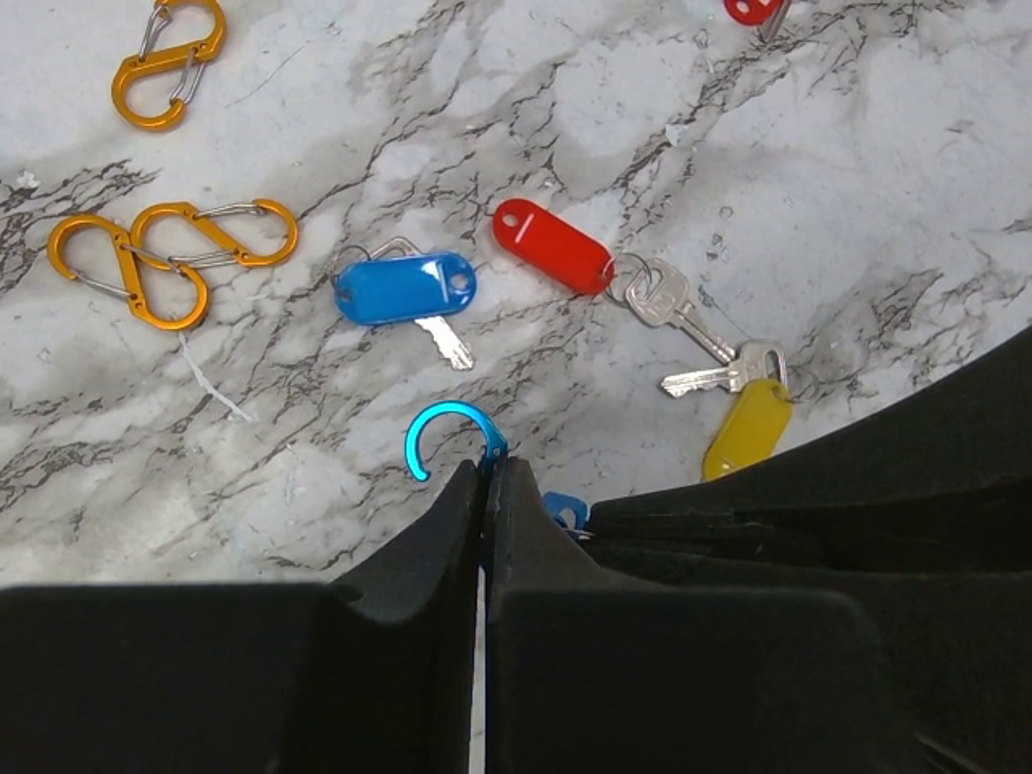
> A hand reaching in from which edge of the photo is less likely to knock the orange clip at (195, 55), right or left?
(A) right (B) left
A
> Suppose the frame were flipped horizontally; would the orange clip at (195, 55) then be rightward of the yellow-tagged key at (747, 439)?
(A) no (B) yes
B
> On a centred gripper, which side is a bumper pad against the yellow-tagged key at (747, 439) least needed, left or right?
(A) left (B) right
A
